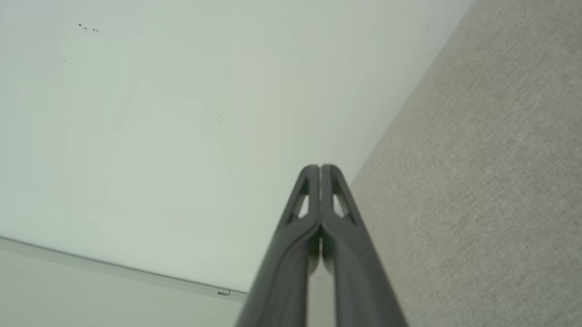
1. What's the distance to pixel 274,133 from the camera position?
688 mm from the camera.
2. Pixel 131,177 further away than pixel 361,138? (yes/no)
yes
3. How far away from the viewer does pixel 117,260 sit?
Roughly 955 mm from the viewpoint.
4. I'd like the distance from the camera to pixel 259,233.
Roughly 872 mm from the viewpoint.
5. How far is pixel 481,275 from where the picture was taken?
I'd say 201 mm.
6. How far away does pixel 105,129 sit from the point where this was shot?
713 mm or so.
